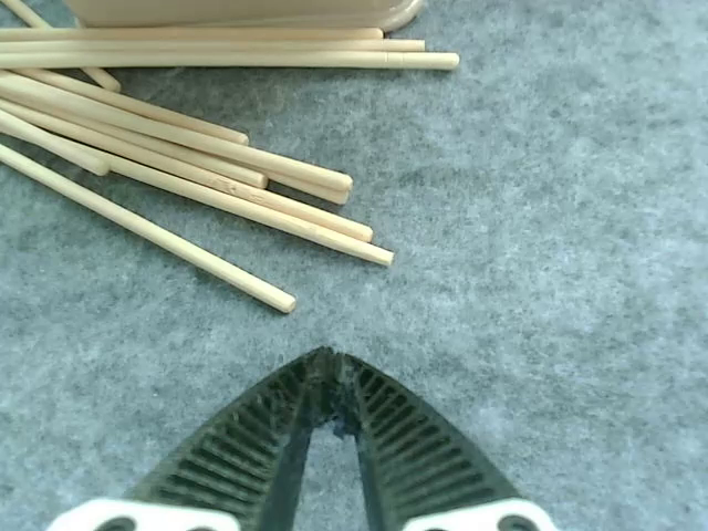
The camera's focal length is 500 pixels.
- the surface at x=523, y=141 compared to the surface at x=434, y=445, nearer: surface at x=434, y=445
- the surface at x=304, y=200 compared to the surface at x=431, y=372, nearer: surface at x=431, y=372
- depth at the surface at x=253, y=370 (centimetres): 15.4
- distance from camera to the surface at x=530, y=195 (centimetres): 16.1
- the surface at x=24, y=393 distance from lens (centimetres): 16.0
